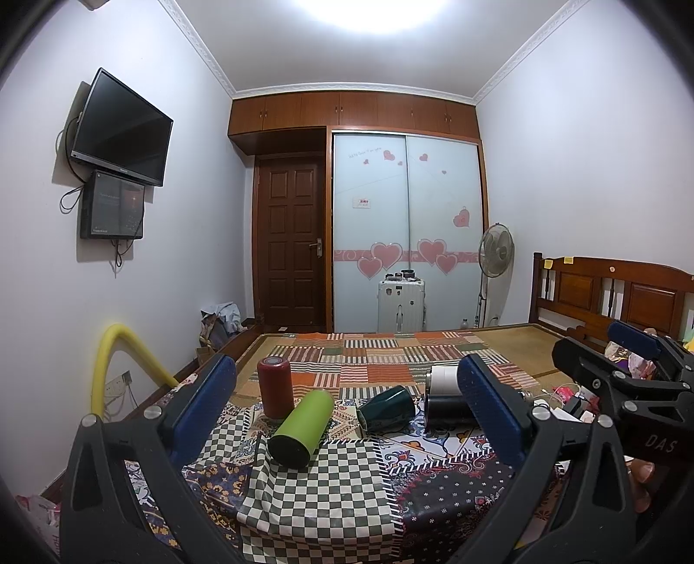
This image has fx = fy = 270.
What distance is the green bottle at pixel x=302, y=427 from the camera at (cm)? about 34.3 cm
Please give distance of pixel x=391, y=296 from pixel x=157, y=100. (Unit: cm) about 216.2 cm
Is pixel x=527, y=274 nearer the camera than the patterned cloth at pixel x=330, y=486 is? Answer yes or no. no
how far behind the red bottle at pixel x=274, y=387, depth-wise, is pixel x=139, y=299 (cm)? about 71.1 cm
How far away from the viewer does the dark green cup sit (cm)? about 40.5 cm
